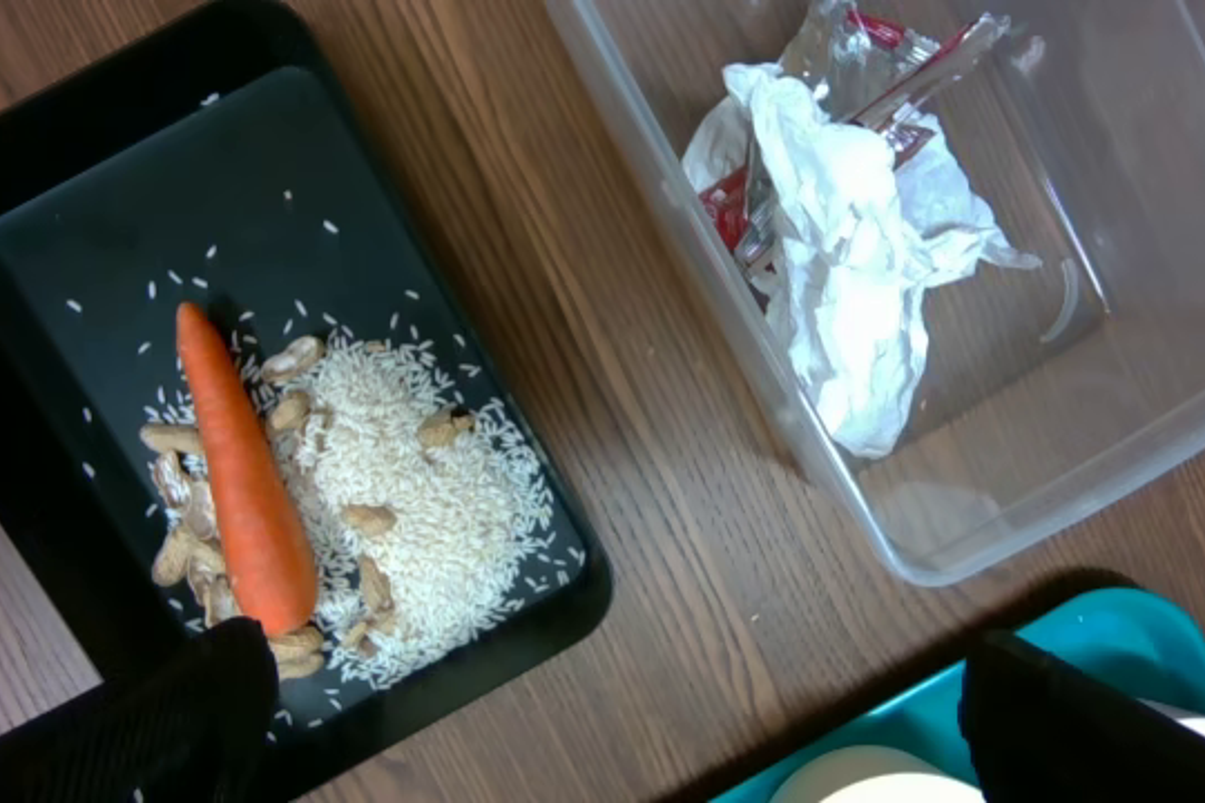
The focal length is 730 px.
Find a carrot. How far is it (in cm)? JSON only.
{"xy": [257, 523], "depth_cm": 27.9}
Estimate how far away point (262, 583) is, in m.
0.278
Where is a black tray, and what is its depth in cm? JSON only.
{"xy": [79, 199], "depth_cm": 29.0}
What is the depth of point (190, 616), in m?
0.303
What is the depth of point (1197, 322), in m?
0.279
